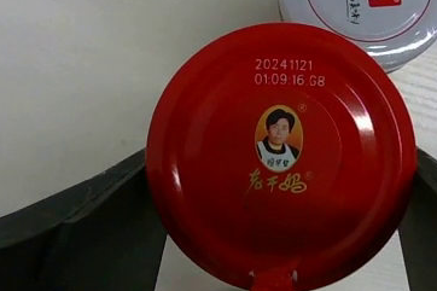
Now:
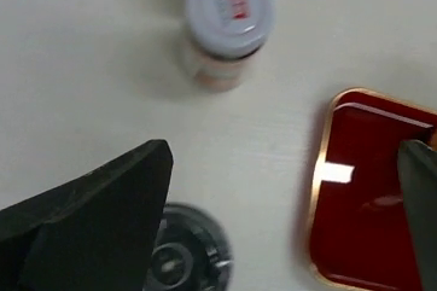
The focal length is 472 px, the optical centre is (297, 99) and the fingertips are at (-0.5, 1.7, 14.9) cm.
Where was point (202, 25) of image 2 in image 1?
[309, 16]
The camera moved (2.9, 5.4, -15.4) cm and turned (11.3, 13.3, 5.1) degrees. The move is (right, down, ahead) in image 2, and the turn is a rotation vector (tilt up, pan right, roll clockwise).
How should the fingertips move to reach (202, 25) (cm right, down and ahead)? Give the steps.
In image 1: (309, 16)
Lens distortion: small
Without the rotation = (309, 16) rotated by (-11.3, -13.3, -5.1) degrees = (195, 114)
Parallax in y = 114 - 25 = 89 px
Pixels from centre = 114 - 99 = 15 px
Depth = (focal length * move down - pixels from centre * move ahead) / parallax = (472 * 5.4 - 15 * (-15.4)) / 89 = (2548.8 - (-231)) / 89 = 2779.8 / 89 = 31.2 cm
Right of the camera = (x - centre x) * depth / focal length = (202 - 297) * 31.2 / 472 = -6.3 cm
Down from the camera = (y - centre y) * depth / focal length = (25 - 99) * 31.2 / 472 = -4.9 cm
Offset = (right, down, depth) - fingertips = (-6.3, -4.9, 31.2) - (-0.5, 1.7, 14.9) = (-5.8, -6.6, 16.3) cm
Would the fingertips close on that exact spot? no
